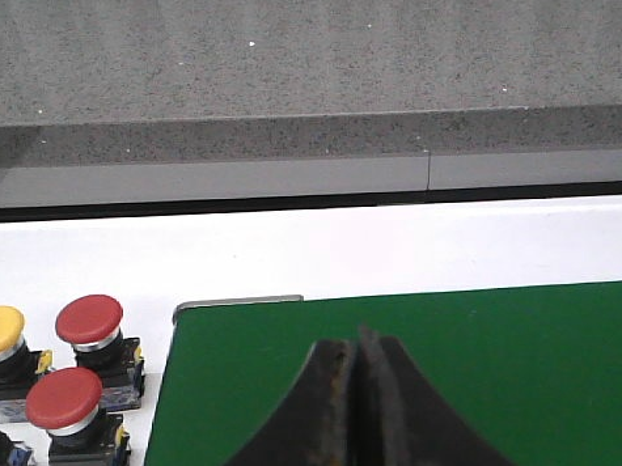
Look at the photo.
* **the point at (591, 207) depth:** 22.1 inches
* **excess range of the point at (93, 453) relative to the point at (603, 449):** 2.2 inches
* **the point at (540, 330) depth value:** 14.4 inches
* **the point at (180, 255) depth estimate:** 21.6 inches
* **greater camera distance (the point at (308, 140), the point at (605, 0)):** The point at (605, 0)
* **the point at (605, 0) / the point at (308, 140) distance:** 15.8 inches
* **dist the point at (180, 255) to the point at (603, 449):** 14.2 inches
